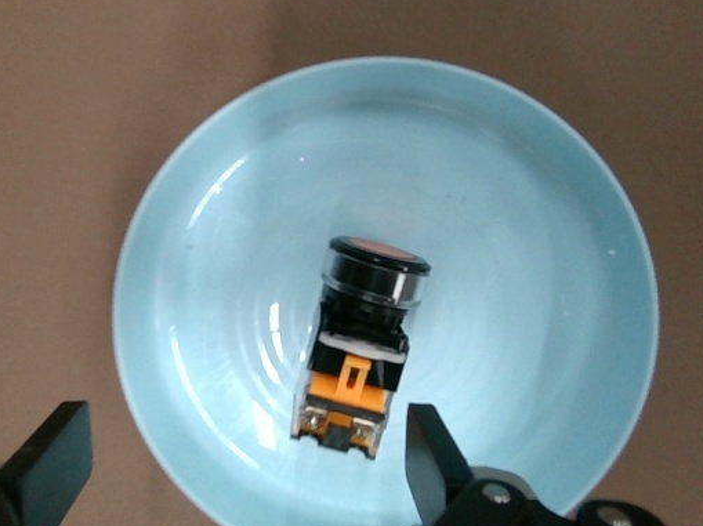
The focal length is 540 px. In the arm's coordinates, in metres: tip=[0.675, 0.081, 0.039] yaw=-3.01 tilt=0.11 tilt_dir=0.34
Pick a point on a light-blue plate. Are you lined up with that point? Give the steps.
Light-blue plate: at (421, 156)
Going straight down, the gripper lands at: (266, 386)
Error right in the image ≈ 0.056 m
Error up in the image ≈ 0.084 m
Image right, in the arm's axes = (cos(yaw), sin(yaw)) = (cos(-3.01), sin(-3.01)) = (-0.991, -0.131)
Image up, in the arm's axes = (-sin(yaw), cos(yaw)) = (0.131, -0.991)
Move = error right × image right + error up × image up = 0.056 × (-0.991, -0.131) + 0.084 × (0.131, -0.991) = (-0.044, -0.091) m
New position = tip + move = (0.675, 0.081) + (-0.044, -0.091) = (0.631, -0.010) m
Length of the move = √((-0.044)² + (-0.091)²) = 0.101 m
Lined up (within 0.02 m)? 0.101 ≥ 0.02, so no
